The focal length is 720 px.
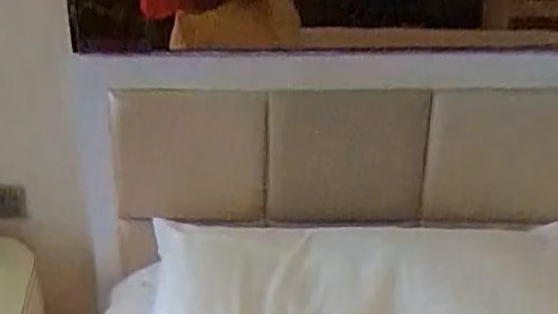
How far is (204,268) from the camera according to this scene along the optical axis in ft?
4.613

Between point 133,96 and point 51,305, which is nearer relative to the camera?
point 133,96

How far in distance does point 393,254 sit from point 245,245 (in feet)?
0.920

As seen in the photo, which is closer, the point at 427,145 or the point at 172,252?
the point at 172,252

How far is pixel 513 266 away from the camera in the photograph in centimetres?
130.7

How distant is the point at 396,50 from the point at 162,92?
464 mm

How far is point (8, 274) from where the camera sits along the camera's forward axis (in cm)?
161.4

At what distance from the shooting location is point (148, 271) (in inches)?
59.56

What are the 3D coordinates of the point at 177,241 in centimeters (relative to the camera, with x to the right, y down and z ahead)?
(-21.0, 17.4, 146.5)

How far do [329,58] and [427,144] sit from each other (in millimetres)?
376

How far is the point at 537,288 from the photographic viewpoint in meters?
1.279

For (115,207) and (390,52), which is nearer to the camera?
(390,52)

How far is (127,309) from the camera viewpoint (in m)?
1.532

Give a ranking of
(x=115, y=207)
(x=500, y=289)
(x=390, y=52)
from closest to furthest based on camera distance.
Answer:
1. (x=500, y=289)
2. (x=390, y=52)
3. (x=115, y=207)

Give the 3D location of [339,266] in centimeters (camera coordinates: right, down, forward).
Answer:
(11.2, 20.5, 134.9)

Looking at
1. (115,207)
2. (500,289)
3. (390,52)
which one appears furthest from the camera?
(115,207)

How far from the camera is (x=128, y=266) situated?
156.6 cm

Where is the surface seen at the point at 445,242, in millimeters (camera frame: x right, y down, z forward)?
(311, 161, 1367)

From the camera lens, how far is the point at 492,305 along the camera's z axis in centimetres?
124.9

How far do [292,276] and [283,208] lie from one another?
2.280 ft

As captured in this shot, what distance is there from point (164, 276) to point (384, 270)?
467 mm

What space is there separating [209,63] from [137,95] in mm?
199

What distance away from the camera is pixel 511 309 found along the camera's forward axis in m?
1.246
